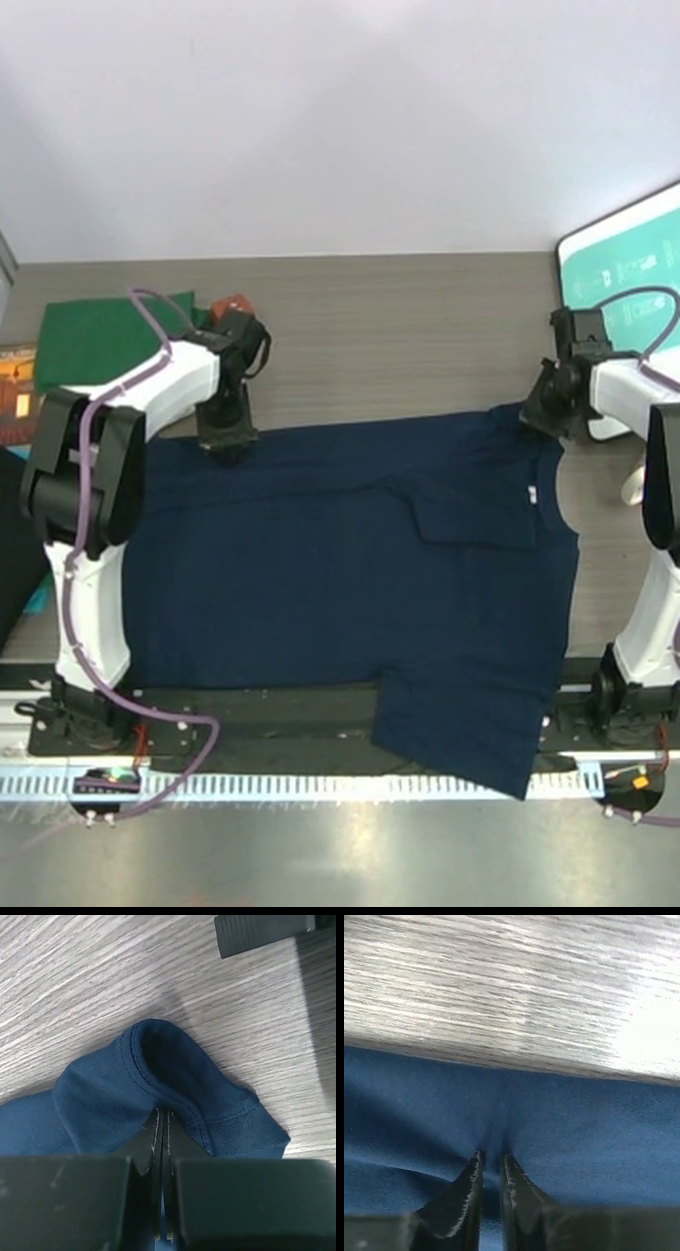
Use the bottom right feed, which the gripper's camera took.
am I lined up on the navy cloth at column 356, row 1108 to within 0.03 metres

No

